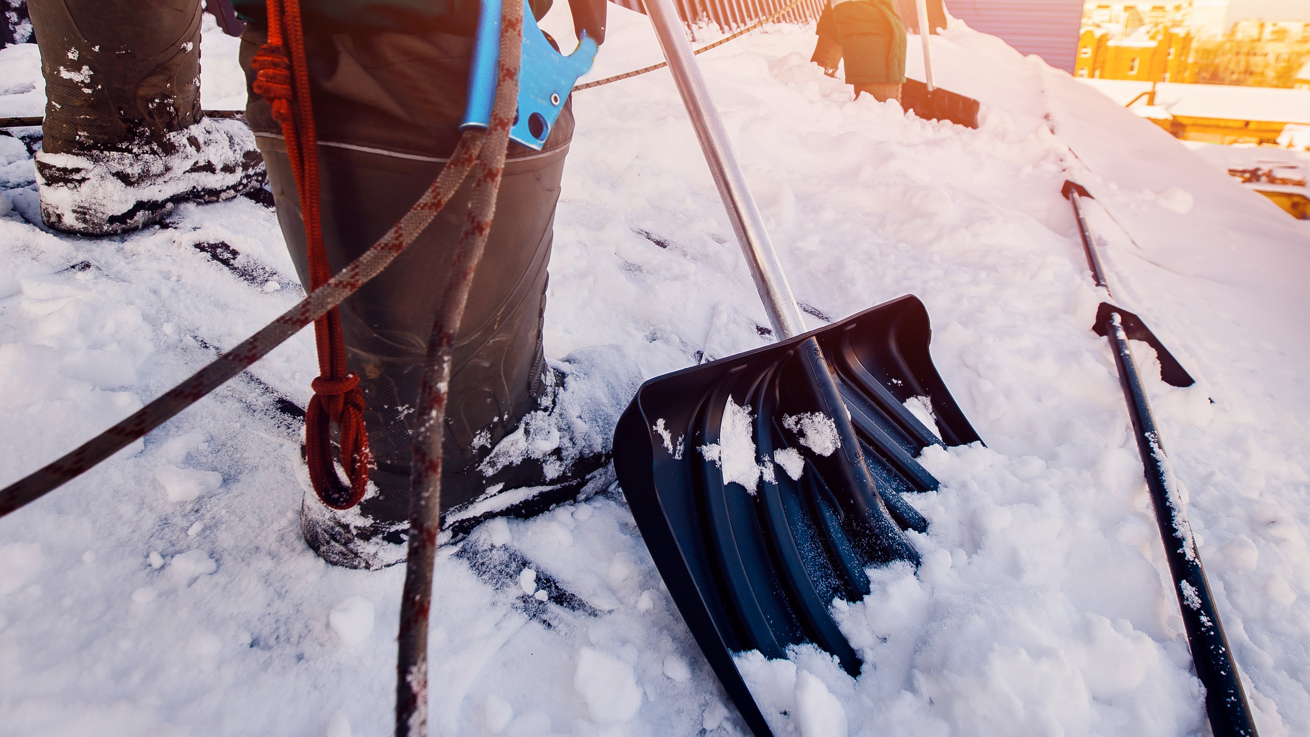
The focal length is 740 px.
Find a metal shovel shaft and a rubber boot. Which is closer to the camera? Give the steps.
Metal shovel shaft: at (765, 260), depth ≈ 73.6 cm
Rubber boot: at (398, 308), depth ≈ 53.8 cm
Compare the depths: 53.8 < 73.6
Closer: rubber boot
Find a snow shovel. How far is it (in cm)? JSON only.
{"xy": [917, 88], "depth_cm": 230.4}
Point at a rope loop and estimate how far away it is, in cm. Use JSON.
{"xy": [350, 442], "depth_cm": 50.3}
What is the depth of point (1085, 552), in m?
0.628
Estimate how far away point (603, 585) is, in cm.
60.6
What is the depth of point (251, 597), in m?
0.564
